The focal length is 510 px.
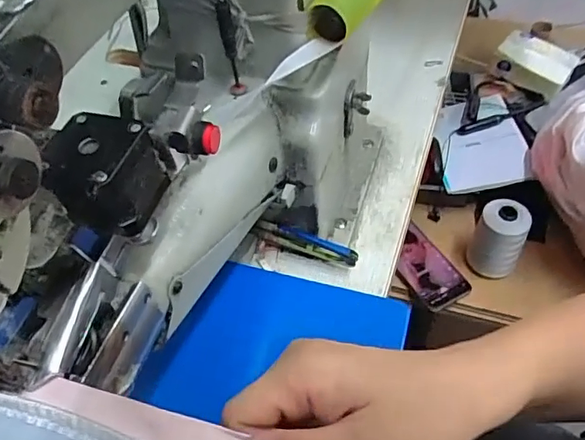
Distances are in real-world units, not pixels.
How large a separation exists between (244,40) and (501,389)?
28.4cm

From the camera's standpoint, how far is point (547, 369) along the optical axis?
27.9 centimetres

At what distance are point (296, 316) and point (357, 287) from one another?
0.207ft

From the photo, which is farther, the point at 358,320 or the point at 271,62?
the point at 358,320

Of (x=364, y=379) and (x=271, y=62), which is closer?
(x=364, y=379)

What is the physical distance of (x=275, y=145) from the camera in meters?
0.410

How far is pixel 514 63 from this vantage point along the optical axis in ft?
3.245

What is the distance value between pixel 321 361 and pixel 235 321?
24.3 centimetres

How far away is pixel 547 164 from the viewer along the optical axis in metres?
0.728

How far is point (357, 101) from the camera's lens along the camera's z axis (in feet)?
1.537

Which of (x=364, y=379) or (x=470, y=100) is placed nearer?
(x=364, y=379)

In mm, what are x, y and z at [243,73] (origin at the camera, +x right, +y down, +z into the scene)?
(-39, -114, 404)

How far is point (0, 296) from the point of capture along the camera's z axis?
0.677ft

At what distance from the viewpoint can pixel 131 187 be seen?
0.239 metres

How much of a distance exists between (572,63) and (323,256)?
0.763 m

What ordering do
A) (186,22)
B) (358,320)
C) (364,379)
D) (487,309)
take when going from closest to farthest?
(364,379), (186,22), (358,320), (487,309)

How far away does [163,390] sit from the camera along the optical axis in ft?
1.470

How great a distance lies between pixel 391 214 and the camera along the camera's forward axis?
1.783ft

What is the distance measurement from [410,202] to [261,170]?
0.703 ft

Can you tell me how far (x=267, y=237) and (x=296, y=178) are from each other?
0.099 metres

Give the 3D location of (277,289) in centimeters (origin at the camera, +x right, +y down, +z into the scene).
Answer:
(-1.4, 6.4, 47.5)

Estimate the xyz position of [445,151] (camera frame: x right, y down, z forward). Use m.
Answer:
(0.261, -0.117, 0.878)

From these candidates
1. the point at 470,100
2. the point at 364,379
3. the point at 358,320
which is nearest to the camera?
the point at 364,379
